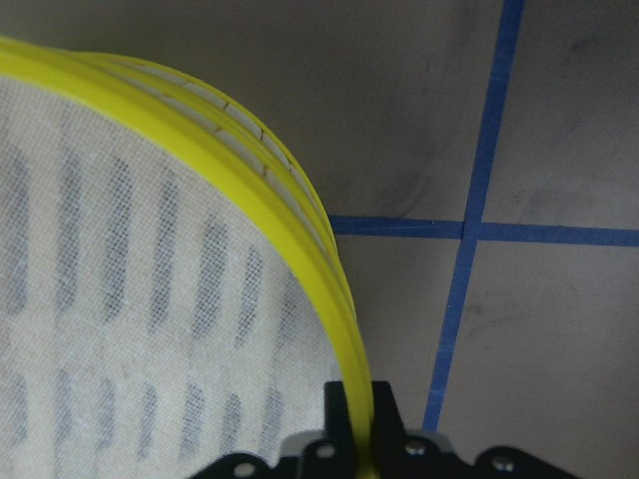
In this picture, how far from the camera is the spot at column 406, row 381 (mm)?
It's 273 mm away.
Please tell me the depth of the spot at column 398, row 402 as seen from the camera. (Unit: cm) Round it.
The camera is 28 cm from the spot at column 398, row 402.
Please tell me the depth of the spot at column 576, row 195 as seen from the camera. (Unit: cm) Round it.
Estimated at 25 cm.
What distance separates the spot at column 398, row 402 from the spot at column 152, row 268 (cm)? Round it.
19 cm or so.
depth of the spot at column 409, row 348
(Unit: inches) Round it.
Its depth is about 10 in.
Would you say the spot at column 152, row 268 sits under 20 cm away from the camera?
Yes
